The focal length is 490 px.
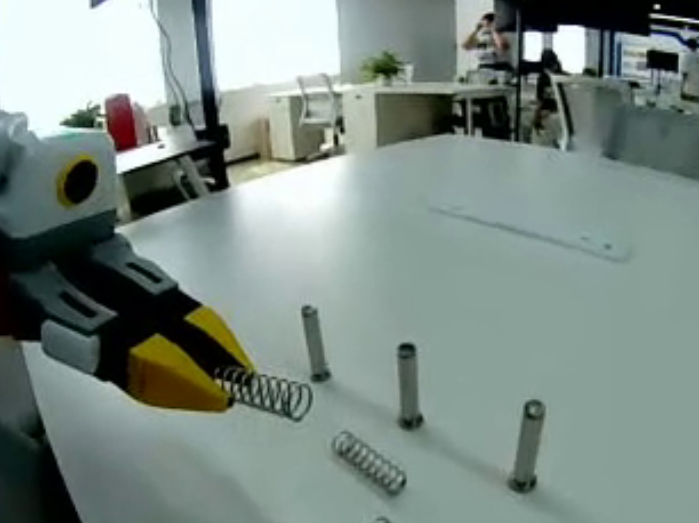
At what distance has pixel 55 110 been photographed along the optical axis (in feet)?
11.852

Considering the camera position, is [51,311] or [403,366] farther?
[403,366]

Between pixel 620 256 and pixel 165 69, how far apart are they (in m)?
4.350

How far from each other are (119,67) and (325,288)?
4.360 metres

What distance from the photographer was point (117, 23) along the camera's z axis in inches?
145.99

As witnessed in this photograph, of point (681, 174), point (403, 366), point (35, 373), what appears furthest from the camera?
point (681, 174)

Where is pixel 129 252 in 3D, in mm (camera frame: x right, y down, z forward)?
(-126, -8, 257)

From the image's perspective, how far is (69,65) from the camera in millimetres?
3573

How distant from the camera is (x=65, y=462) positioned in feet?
0.949

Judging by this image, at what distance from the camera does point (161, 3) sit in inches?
153.35

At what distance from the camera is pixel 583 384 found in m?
0.315

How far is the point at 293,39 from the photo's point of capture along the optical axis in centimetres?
484.8

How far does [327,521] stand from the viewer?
23.6 cm

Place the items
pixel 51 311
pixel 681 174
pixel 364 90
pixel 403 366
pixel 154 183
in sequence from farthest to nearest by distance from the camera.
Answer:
1. pixel 364 90
2. pixel 154 183
3. pixel 681 174
4. pixel 403 366
5. pixel 51 311

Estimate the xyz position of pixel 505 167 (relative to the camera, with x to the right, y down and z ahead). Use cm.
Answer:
(31.5, -19.9, 94.8)

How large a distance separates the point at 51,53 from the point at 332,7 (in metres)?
3.003

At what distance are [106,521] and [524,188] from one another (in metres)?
0.783

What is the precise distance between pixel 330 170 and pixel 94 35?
3956 millimetres

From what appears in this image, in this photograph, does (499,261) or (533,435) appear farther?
(499,261)

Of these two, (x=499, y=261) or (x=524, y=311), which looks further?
(x=499, y=261)

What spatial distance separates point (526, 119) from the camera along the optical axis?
400.6 cm

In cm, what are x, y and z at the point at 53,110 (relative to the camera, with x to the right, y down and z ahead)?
(-265.0, -141.6, 360.1)

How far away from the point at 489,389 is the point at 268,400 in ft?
0.603
